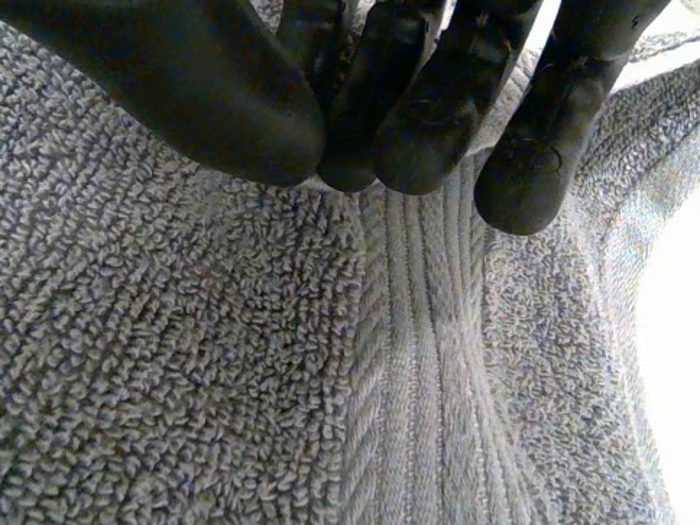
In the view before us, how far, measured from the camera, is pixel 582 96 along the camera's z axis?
112mm

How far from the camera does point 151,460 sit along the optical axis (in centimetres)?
10.7

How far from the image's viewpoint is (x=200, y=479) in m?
0.109

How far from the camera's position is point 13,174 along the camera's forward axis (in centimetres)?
12.4

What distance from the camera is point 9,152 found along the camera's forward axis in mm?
126

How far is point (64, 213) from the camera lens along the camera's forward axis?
0.124m

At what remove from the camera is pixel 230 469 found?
4.41 inches

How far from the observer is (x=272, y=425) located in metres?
0.119

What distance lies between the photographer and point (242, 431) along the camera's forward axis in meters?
0.116
